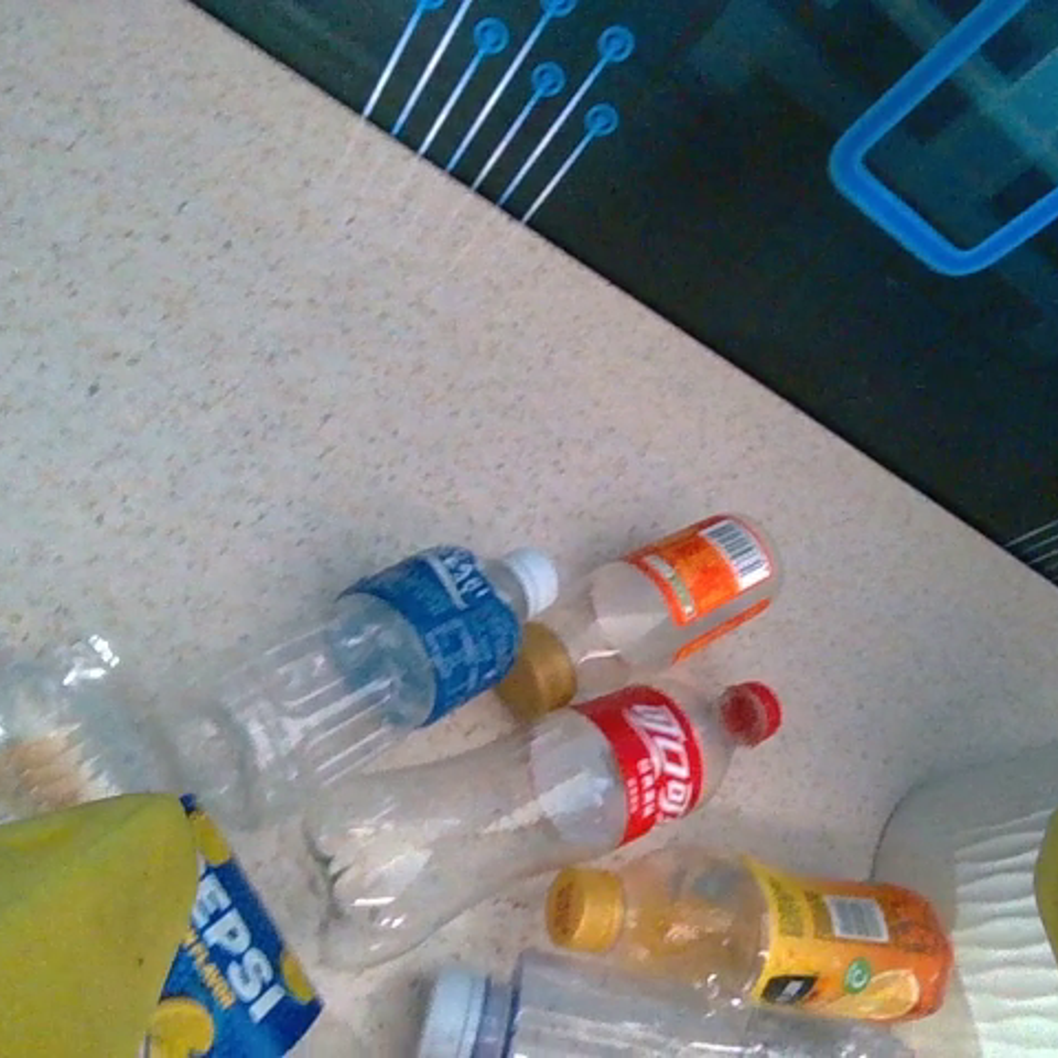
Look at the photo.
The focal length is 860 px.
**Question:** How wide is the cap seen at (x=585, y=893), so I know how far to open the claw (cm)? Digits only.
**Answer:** 3.1

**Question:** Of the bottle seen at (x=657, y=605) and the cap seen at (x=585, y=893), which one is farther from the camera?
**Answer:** bottle

